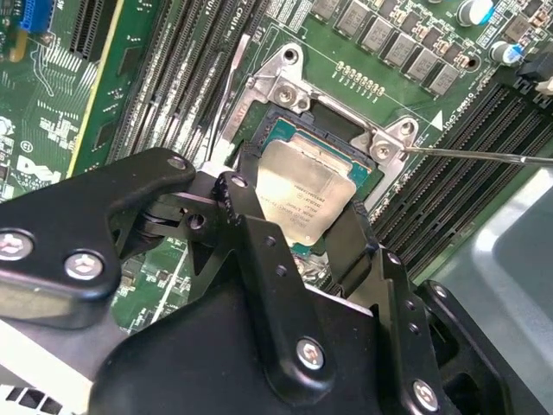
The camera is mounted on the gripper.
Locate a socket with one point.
(329, 121)
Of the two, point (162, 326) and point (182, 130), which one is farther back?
Between point (162, 326) and point (182, 130), the one lying at greater depth is point (182, 130).
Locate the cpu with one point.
(307, 195)
